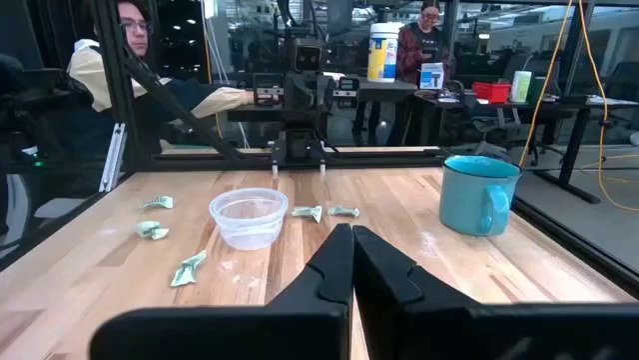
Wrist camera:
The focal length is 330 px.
The side offset from the fingertips to the teal mug works out to 0.207 meters right.
Measured from the fingertips, the container at [247, 210] is 0.413 meters away.
Along where the gripper points, the separation between its tips and the teal mug is 0.315 meters.
